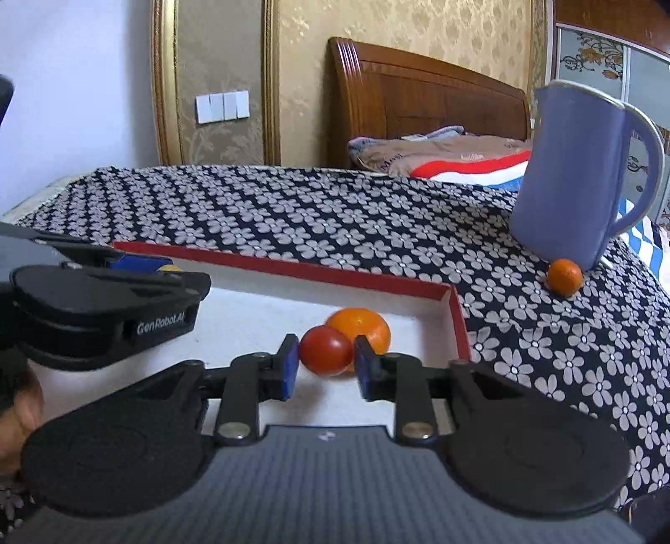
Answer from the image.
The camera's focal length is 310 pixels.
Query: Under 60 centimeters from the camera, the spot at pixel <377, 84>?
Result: No.
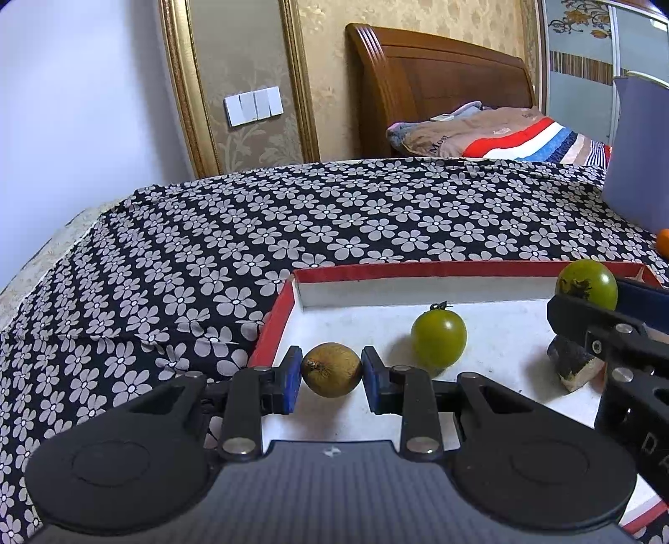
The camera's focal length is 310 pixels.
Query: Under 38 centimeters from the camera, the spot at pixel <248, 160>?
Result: No.
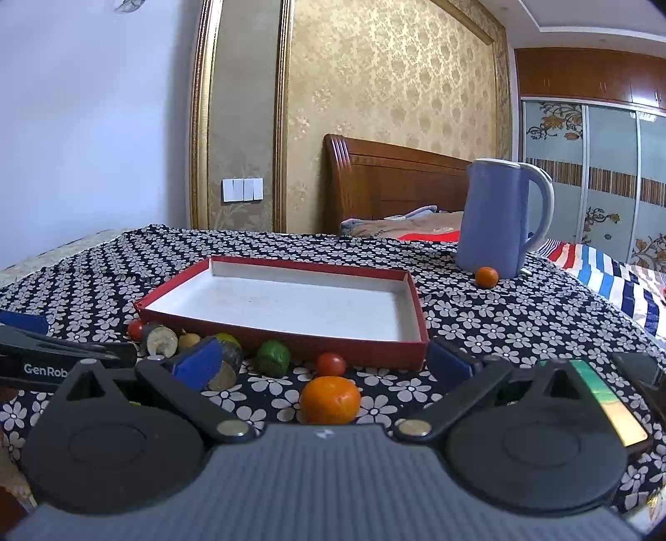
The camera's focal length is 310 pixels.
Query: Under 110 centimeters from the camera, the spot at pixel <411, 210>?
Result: No.
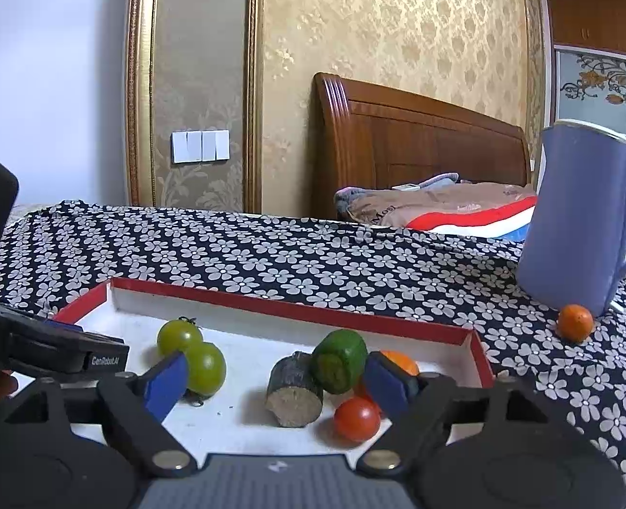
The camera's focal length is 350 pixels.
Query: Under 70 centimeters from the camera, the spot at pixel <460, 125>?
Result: No.
